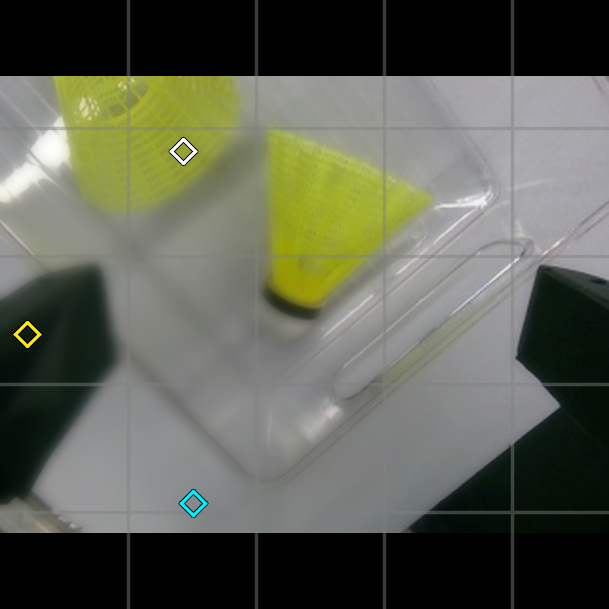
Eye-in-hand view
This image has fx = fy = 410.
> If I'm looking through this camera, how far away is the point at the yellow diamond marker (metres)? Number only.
0.062
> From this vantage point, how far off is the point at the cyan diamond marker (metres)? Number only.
0.209
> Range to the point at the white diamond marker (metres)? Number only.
0.172
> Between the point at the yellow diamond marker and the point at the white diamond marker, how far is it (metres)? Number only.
0.130
